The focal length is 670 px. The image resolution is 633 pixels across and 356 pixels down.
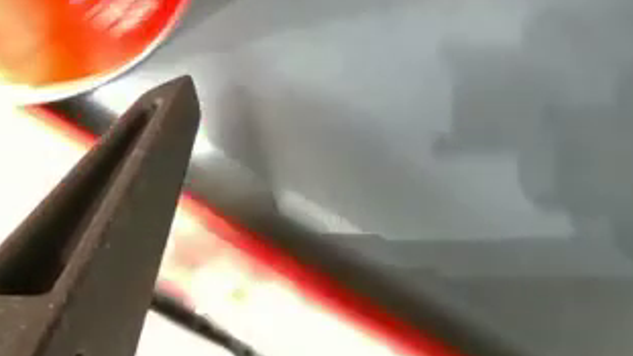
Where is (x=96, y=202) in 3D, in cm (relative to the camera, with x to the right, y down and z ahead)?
(-3.0, 0.3, 10.0)

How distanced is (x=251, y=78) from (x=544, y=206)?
67 mm

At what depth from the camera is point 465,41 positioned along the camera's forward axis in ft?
0.465

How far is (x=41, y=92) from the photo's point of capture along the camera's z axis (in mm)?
141

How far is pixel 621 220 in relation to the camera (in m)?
0.135

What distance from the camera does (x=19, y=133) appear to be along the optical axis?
14.5 centimetres

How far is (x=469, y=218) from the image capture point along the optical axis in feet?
0.448

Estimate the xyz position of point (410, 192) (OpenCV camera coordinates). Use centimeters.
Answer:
(2.0, 0.3, 13.8)

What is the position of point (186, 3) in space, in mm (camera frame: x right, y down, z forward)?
(-27, -37, 143)

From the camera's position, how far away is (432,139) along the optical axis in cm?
13.9

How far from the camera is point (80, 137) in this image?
0.476 ft

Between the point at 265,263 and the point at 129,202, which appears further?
the point at 265,263

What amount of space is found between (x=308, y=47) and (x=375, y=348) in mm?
63

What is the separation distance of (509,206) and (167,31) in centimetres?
8.0

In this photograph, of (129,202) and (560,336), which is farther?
(560,336)

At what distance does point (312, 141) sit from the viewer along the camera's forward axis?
5.50 inches

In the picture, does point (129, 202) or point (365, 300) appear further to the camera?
point (365, 300)

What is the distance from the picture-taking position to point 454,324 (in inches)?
5.34

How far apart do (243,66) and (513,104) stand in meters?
0.058

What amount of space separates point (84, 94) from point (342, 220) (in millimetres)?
60

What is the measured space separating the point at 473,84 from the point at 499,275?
4.1 cm
